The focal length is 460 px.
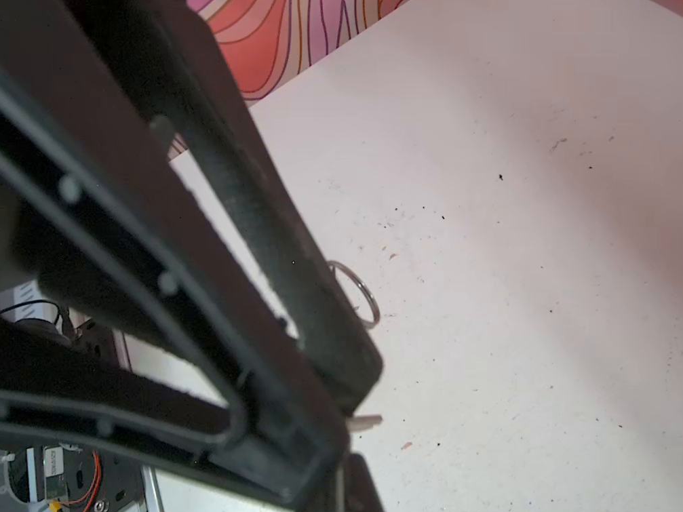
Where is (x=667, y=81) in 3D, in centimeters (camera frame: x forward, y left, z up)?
(47.0, -33.9, 17.2)

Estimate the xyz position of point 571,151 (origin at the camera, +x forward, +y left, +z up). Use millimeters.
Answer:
(465, -234, 102)

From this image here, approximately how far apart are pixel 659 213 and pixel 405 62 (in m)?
0.330

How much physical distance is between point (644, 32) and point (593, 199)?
219 mm

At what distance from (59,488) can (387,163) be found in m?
0.447

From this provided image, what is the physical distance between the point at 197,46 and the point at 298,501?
0.080m

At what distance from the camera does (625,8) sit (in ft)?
1.717

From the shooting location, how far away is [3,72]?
0.155 ft

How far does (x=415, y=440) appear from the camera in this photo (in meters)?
0.393

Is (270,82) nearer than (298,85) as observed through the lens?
No

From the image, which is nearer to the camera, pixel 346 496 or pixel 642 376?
pixel 346 496

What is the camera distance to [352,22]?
2.201ft

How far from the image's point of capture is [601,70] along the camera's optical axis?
19.53 inches

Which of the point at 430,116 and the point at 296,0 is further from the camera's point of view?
the point at 296,0

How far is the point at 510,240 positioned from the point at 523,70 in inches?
8.36

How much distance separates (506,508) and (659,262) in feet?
0.761

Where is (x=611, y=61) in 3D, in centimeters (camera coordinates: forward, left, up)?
(49.8, -29.9, 20.4)

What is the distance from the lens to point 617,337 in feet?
1.262

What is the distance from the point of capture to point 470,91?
53.2cm

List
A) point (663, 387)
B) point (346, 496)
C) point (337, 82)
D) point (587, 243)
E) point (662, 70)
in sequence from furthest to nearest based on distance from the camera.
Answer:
point (337, 82) > point (662, 70) > point (587, 243) > point (663, 387) > point (346, 496)

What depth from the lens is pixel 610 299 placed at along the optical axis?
39.8 centimetres

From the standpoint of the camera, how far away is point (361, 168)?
0.525 meters

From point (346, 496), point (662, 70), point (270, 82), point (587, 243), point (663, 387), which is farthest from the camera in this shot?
point (270, 82)
